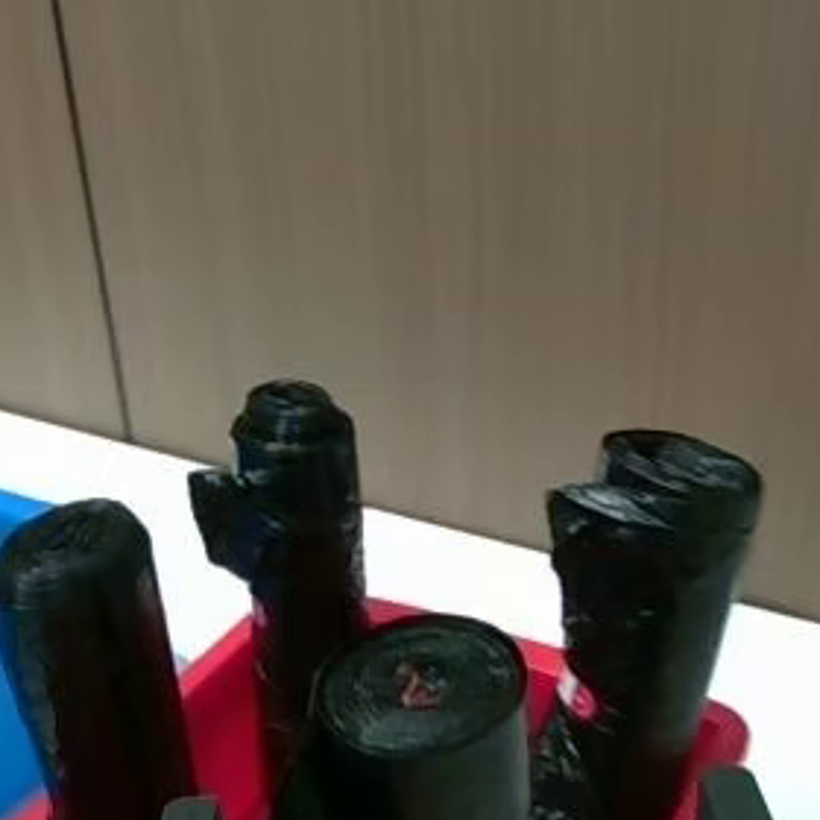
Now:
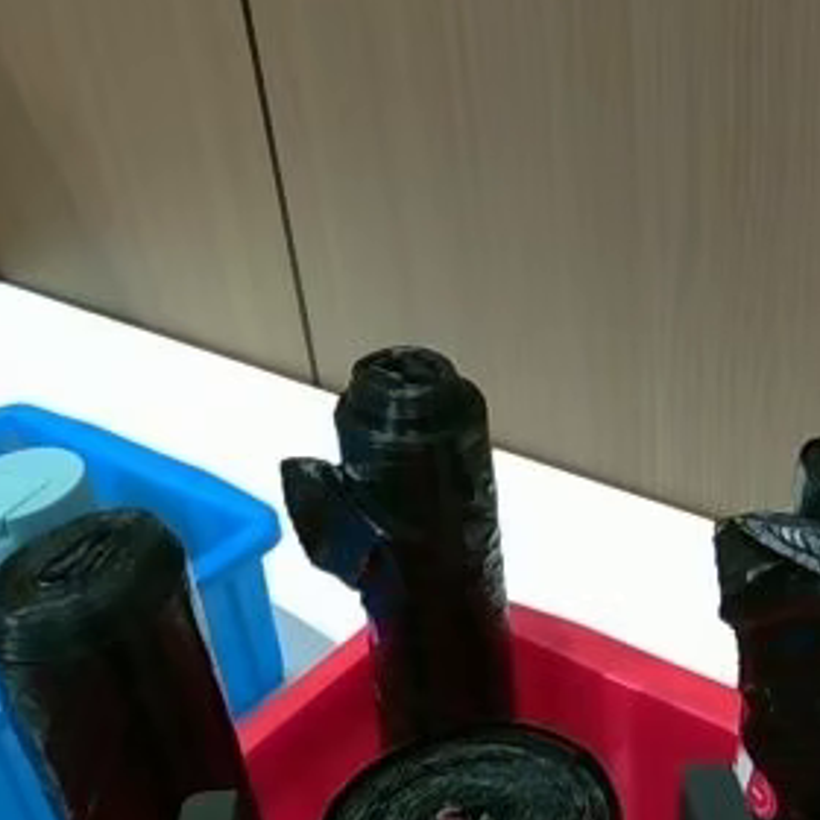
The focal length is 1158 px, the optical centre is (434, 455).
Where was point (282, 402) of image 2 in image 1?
[99, 458]
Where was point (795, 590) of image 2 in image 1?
[605, 536]
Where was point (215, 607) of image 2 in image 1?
hidden
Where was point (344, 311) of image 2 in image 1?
[161, 368]
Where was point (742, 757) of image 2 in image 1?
[567, 677]
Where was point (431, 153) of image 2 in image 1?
[248, 231]
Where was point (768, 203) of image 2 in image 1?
[539, 274]
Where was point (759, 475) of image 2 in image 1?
[536, 498]
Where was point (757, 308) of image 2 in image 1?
[531, 359]
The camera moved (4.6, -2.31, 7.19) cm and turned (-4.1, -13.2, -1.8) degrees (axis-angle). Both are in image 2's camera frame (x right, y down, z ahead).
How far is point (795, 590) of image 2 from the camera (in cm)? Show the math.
Match in image 1: (605, 536)
Lens distortion: small
With the camera's turn undone = (605, 536) rotated by (4.1, 13.2, 1.8) degrees = (890, 465)
Shift in y = 465 - 590 = -125 px
Pixels from centre = 465 - 455 = 10 px
Depth = (focal length * move down - pixels from centre * move ahead) / shift = (1158 * (-2.31) - 10 * 7.19) / (-125) = (-2674.98 - 71.9) / (-125) = -2746.88 / (-125) = 22.0 cm
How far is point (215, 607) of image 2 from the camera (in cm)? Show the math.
Match in image 1: hidden, so can't triangulate
Depth by eye ~ 39.5 cm
